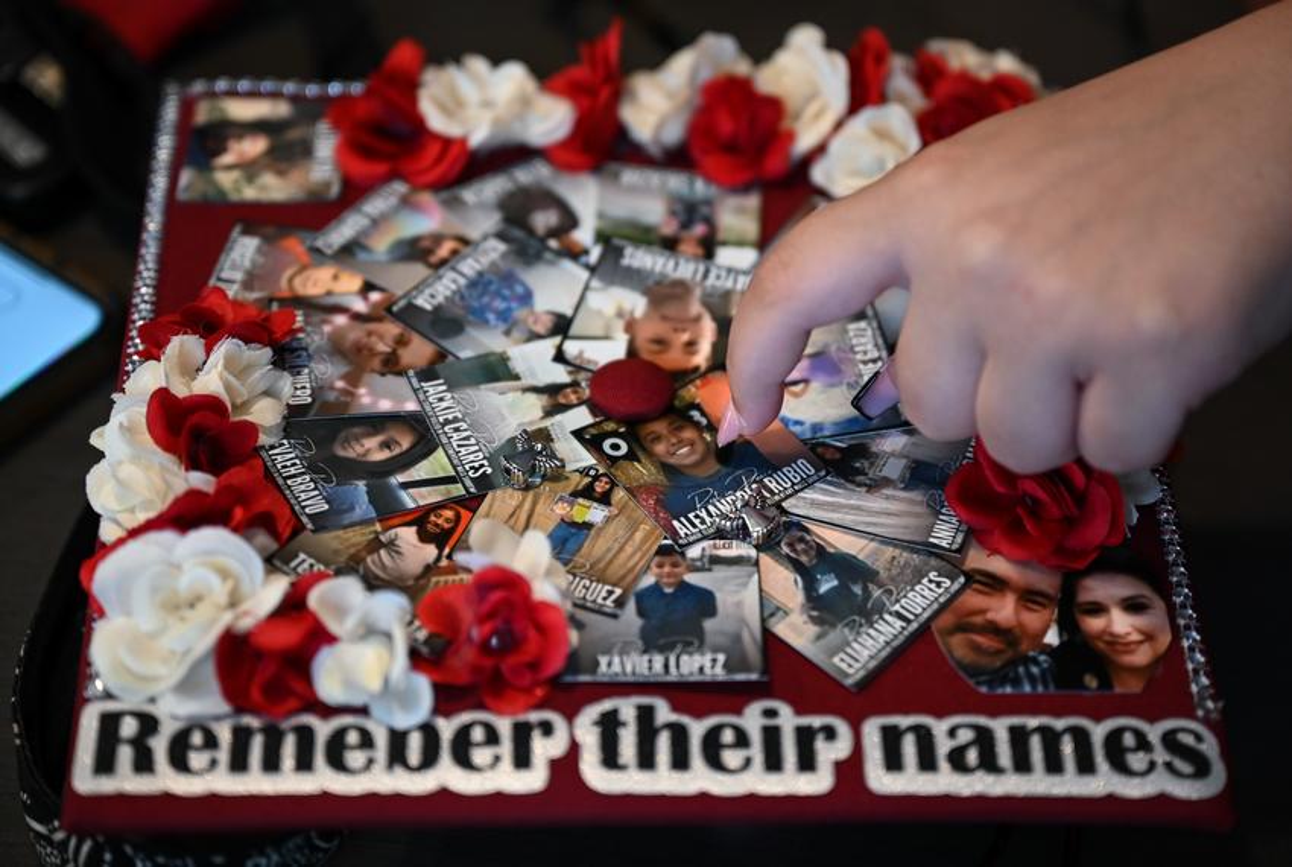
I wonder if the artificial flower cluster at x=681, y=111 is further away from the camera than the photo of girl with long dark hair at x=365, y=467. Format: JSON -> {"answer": true}
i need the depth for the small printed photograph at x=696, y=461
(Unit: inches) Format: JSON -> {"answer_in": 18.3}
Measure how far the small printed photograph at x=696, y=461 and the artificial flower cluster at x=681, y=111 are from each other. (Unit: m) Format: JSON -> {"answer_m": 0.114}
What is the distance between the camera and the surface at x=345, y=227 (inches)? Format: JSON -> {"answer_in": 20.3}
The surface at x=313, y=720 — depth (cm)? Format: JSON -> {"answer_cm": 42.6}
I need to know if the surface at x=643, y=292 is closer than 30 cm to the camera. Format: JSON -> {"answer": false}
